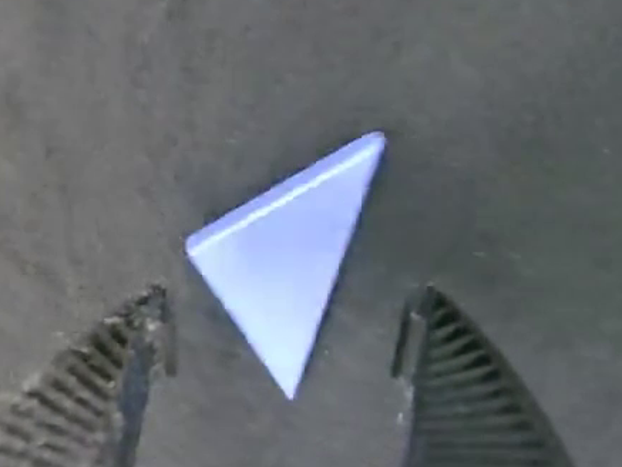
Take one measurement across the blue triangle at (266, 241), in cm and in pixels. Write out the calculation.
Actual size ≈ 3.1 cm
Endpoints: (213, 222), (339, 267)
Apparent size = √((339 − 213)² + (267 − 222)²) = 134 px
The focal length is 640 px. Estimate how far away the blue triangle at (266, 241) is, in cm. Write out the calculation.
Distance from the camera = focal length × actual size ÷ apparent size = 640 × 3.1 ÷ 134 = 14.8 cm
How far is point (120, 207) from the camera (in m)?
0.146
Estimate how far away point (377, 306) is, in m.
0.156
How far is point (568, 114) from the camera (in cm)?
13.9
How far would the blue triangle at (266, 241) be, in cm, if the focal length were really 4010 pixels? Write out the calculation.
Distance from the camera = focal length × actual size ÷ apparent size = 4010 × 3.1 ÷ 134 = 92.8 cm
